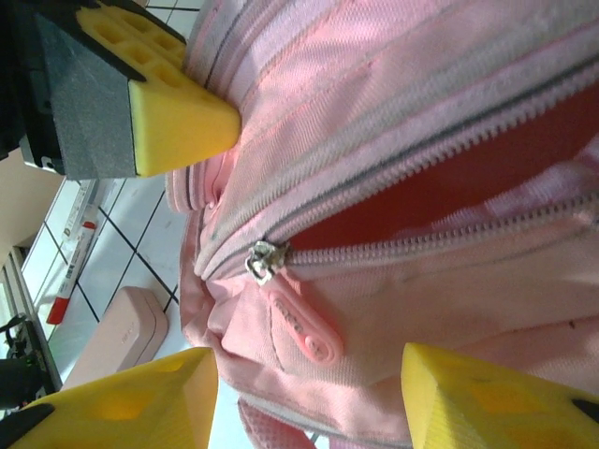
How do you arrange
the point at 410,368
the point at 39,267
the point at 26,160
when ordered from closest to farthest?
the point at 410,368
the point at 26,160
the point at 39,267

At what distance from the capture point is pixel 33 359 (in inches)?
19.77

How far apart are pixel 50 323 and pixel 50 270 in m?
0.11

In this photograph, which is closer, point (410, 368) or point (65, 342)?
point (410, 368)

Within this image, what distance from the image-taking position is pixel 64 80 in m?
0.12

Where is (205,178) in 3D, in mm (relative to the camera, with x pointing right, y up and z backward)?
(-42, 22, -164)

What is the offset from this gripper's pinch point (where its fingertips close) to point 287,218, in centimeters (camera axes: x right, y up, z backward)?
(-0.5, 3.7, -0.3)

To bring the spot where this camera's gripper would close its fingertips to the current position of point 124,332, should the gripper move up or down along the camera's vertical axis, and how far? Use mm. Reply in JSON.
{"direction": "down", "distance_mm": 66}

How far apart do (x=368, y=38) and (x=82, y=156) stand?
0.11m

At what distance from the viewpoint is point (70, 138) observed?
5.15 inches

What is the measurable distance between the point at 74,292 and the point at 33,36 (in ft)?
1.54

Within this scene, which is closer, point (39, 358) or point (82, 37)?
point (82, 37)

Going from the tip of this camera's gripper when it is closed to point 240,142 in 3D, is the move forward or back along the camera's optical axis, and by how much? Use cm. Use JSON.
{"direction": "forward", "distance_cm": 4.4}

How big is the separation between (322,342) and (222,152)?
8.6cm

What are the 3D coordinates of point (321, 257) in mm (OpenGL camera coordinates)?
(6, -8, -101)

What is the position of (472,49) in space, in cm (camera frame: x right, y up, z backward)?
(3.2, 3.3, -6.7)

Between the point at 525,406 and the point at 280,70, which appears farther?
the point at 280,70

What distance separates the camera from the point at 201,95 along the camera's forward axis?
12.8cm

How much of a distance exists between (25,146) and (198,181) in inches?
2.59

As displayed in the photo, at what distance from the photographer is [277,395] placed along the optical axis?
0.14m

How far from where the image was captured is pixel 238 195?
0.11 metres

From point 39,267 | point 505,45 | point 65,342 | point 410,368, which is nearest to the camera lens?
point 505,45

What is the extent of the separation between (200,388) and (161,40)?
0.13 meters

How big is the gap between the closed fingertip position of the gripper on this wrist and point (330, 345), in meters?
0.02

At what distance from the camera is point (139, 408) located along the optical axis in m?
0.07

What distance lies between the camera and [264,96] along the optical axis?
0.11 m

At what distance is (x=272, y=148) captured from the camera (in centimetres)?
10.2
